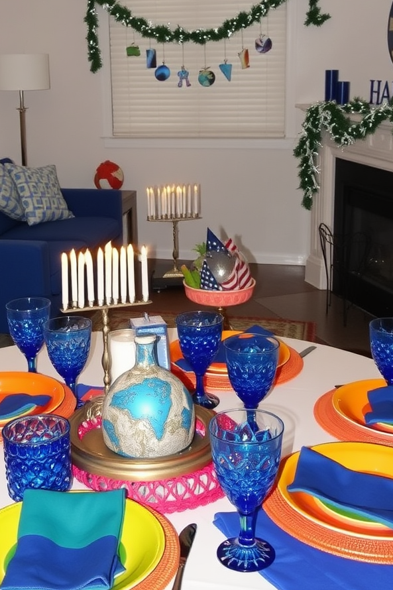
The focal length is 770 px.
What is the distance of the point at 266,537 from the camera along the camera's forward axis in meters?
1.27

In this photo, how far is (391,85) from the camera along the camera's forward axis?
5502 millimetres

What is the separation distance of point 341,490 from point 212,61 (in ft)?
15.9

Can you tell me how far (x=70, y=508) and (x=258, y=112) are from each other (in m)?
4.90

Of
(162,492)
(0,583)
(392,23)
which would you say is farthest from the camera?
(392,23)

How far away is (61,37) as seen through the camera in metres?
5.83

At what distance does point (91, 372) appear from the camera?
1.92 meters

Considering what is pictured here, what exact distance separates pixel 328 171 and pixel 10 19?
109 inches

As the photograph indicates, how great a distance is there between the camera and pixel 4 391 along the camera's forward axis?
1.86 metres

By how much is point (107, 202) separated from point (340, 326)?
195 centimetres

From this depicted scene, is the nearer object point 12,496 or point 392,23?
point 12,496

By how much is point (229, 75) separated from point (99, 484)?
4798mm

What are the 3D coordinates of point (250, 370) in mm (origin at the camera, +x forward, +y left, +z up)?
(1575, -107, -151)

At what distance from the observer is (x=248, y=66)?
5.70m

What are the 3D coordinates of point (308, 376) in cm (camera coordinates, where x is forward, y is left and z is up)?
(192, -27, -20)

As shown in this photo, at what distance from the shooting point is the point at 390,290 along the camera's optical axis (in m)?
4.71

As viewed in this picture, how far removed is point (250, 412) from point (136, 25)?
16.0 feet

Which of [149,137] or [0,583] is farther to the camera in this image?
[149,137]

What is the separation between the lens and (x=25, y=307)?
1.82 m

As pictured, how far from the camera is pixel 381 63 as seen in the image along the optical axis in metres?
5.51

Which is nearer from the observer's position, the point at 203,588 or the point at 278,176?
the point at 203,588

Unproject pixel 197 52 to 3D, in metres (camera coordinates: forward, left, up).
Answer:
(5.72, -0.01, 1.84)

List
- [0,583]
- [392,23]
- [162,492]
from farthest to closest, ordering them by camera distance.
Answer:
[392,23] > [162,492] > [0,583]
